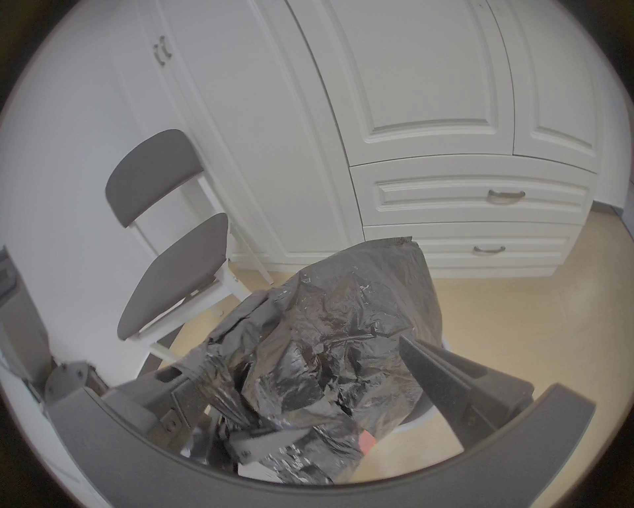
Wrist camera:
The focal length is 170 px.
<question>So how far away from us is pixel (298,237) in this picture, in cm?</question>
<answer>63.6</answer>
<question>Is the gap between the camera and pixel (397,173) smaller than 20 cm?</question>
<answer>no</answer>
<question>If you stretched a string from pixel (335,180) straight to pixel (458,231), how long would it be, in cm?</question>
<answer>37.8</answer>
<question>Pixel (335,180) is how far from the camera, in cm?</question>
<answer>42.6</answer>
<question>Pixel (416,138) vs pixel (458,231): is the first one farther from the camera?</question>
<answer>no</answer>
